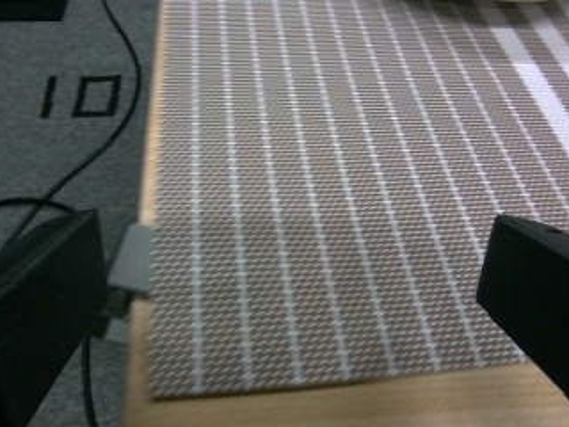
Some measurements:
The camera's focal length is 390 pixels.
I want to know how far the spot at 319,139 is from the spot at 365,32.
[A] 69 mm
[B] 16 mm
[C] 33 mm
A
Which is further off, the spot at 312,249 or the spot at 365,32?
[A] the spot at 312,249
[B] the spot at 365,32
B
how far away is the spot at 319,139 from the camera in this shot
[A] 353 mm
[B] 144 mm
[C] 225 mm
B
Could you estimate how far the spot at 210,114 is from the camera?
[A] 83 mm
[B] 439 mm
[C] 145 mm
[D] 252 mm
C
In terms of distance to the camera, which is greater: the spot at 420,230 or the spot at 379,356?
[A] the spot at 420,230
[B] the spot at 379,356
A
Tell me how far into the scene the spot at 411,294 sits, measured from the camera.
[A] 181 mm
[B] 118 mm
B
I'm wondering how far the spot at 420,230 is from the spot at 312,249.
[A] 15 mm
[B] 37 mm
[C] 23 mm
B
